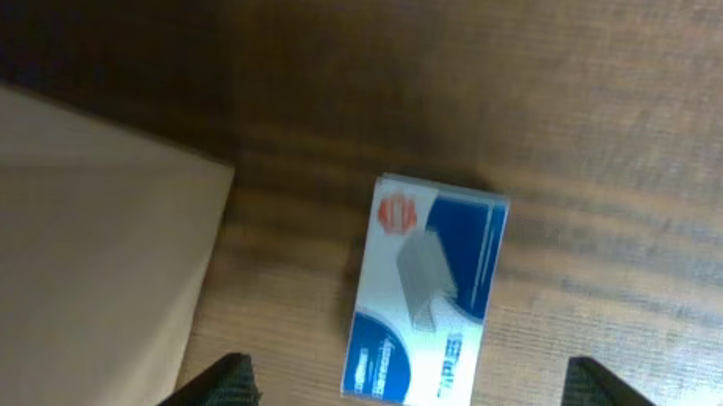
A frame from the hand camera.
(1) Estimate the distance between the camera and the small blue-and-white carton near (427, 295). Roughly is fine. Tell me briefly.
Solution: About 12 cm from the camera.
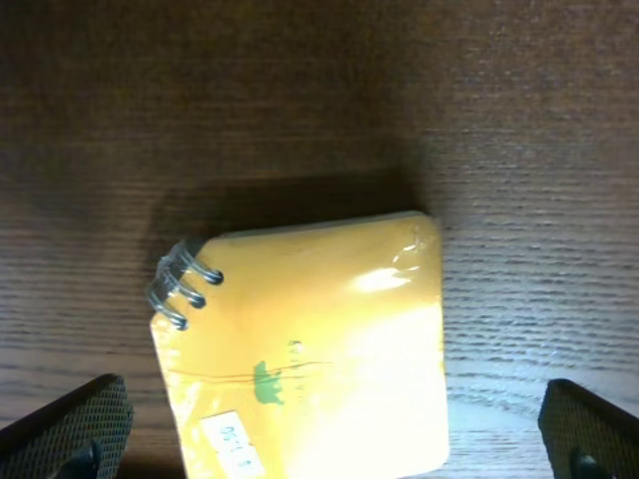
(2) Estimate the distance between the camera and the yellow notepad near (313, 347). Roughly is fine. Tell me briefly.
Solution: About 11 cm from the camera.
